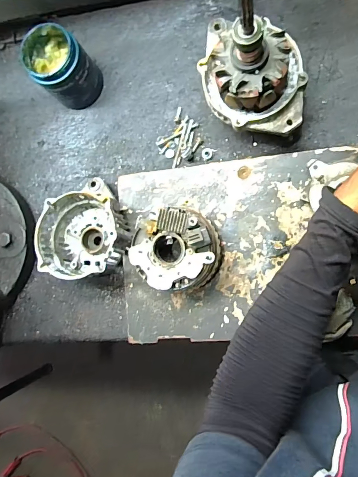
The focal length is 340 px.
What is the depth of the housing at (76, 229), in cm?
53.2
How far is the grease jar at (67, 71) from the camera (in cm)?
55.7
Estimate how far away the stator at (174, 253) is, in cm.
47.6
